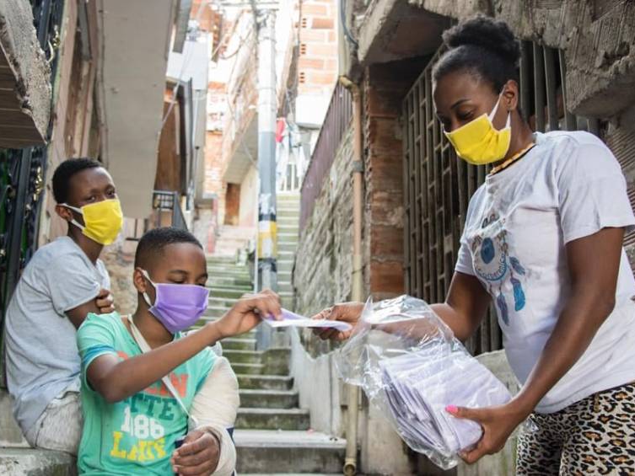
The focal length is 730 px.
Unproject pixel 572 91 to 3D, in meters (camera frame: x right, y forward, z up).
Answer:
(0.80, 2.27, 0.46)

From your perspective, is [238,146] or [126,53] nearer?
[126,53]

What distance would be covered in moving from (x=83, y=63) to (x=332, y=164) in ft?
9.02

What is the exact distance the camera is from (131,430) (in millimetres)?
2050

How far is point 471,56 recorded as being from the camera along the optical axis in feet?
5.90

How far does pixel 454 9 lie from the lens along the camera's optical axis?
3647 mm

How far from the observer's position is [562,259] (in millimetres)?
1616

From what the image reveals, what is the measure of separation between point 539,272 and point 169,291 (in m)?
1.07

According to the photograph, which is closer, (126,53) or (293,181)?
(126,53)

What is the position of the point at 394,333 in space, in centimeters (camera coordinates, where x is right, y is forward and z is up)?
(21, 198, -26)

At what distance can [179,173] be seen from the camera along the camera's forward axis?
1652cm

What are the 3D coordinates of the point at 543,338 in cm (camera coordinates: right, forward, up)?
(51, 164, -23)

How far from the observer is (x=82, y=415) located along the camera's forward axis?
7.59 feet

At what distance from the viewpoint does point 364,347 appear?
1.95 metres

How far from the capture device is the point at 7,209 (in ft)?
10.6

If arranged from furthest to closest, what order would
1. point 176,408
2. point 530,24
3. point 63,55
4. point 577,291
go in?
point 63,55 → point 530,24 → point 176,408 → point 577,291

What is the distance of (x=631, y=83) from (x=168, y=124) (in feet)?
39.3

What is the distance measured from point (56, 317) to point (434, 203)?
9.66ft

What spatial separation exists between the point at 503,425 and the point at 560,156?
1.99 feet

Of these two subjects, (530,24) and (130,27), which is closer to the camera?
(530,24)

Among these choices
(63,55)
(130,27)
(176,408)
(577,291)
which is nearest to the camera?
(577,291)

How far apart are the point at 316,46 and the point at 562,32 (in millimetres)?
14677

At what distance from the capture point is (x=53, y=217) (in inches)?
180
